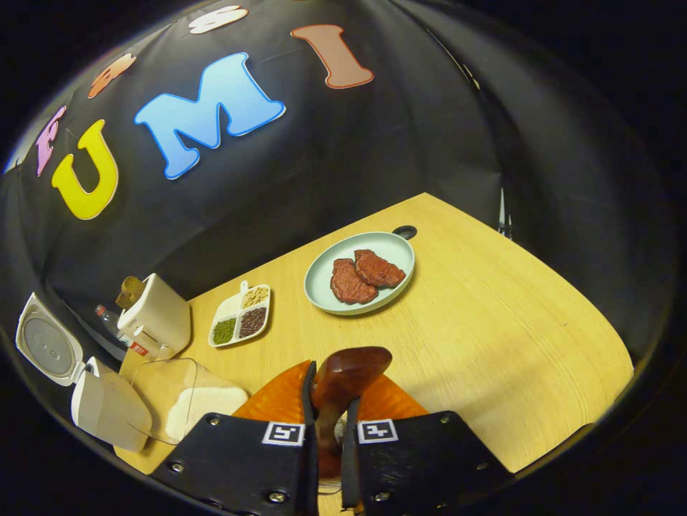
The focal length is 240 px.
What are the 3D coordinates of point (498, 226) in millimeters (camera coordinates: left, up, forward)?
(-573, 135, 696)

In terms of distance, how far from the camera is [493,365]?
186 millimetres

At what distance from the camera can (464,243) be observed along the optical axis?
1.207 ft

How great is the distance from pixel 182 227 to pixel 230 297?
26.0 centimetres

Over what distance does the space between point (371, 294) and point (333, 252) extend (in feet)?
0.513

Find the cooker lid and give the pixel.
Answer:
(49, 347)

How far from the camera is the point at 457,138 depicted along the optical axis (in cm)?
52.9

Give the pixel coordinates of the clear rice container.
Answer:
(190, 402)

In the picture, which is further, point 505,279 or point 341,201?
point 341,201

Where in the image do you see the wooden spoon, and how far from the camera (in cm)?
[347, 373], 7.6 cm

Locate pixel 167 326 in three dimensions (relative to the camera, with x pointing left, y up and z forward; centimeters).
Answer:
(39.7, -17.5, 38.2)

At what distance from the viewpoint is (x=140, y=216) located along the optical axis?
45.0cm

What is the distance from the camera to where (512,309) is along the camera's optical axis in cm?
22.8

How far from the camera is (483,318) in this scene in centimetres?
24.2

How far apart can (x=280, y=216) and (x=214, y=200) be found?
18.3 cm

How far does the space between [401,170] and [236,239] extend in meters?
0.503

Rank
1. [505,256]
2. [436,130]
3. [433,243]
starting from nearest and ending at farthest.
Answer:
[505,256]
[433,243]
[436,130]

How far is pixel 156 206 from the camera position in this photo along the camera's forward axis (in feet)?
1.488

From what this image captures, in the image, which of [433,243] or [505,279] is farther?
[433,243]

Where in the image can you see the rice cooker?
[109,404]

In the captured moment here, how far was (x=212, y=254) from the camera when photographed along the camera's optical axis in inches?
22.67
